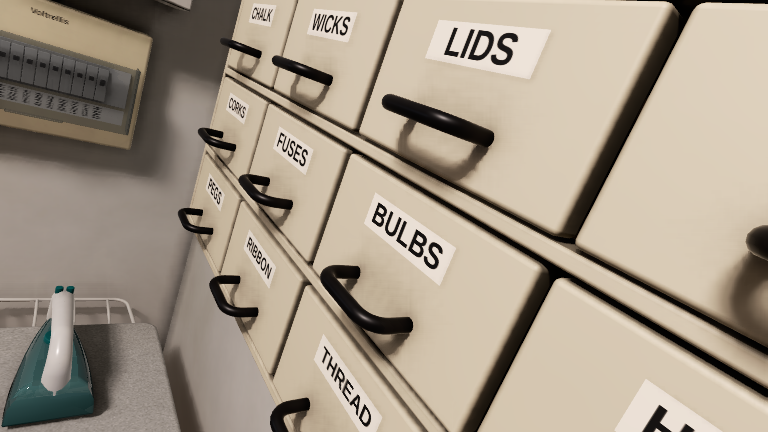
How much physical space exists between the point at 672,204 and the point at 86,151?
108.6 centimetres

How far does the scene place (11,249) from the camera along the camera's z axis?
35.77 inches

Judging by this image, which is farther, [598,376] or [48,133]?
[48,133]

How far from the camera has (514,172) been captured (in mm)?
171

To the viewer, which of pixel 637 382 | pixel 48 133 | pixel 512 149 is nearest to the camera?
pixel 637 382

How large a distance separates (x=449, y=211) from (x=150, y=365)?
88.3cm

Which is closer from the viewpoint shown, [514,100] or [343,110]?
[514,100]

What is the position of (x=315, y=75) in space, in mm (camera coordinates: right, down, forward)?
(-47, -97, 288)

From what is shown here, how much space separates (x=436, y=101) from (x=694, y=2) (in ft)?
0.351

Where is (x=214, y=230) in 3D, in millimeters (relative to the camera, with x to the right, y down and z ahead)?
(-186, 16, 457)

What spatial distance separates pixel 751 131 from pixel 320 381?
0.241 m

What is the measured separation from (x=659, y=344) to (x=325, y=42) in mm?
281

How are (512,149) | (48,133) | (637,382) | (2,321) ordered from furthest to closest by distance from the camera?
(2,321) > (48,133) > (512,149) > (637,382)

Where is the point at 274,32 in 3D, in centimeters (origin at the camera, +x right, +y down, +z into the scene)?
(-10.3, -17.3, 39.2)

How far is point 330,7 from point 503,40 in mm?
177

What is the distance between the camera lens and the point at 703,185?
121mm

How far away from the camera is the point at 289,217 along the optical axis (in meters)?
0.322

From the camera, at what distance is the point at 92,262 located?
100.9 cm

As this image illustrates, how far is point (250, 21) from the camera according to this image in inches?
17.62

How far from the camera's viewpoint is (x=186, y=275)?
1.122 meters

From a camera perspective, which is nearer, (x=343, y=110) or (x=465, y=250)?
(x=465, y=250)

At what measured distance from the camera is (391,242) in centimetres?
22.5

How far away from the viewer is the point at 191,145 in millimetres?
1023
